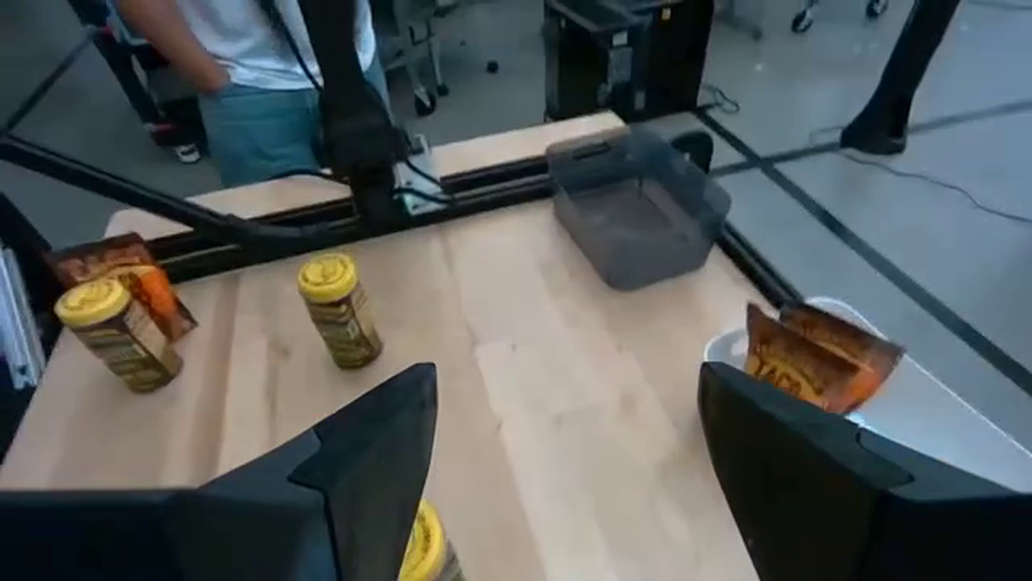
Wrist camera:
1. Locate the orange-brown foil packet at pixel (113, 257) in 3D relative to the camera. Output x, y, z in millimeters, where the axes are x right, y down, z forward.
(-375, -32, 477)
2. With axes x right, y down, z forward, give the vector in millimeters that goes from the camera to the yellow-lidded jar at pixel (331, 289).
(-154, -2, 428)
